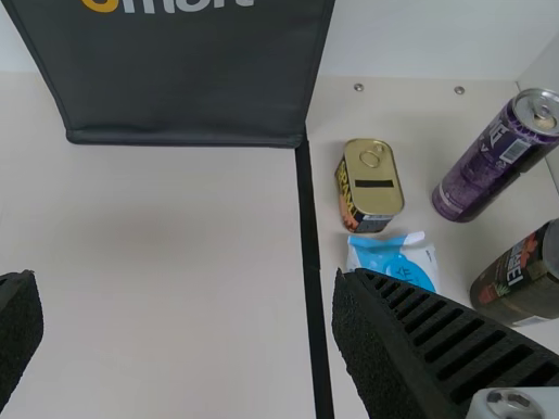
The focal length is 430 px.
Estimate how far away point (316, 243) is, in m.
0.487
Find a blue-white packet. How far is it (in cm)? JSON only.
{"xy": [406, 257], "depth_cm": 42.2}
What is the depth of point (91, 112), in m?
0.498
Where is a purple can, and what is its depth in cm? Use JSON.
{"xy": [526, 129], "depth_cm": 37.2}
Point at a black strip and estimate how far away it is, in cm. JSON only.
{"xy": [305, 183], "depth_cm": 52.1}
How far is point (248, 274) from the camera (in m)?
0.470
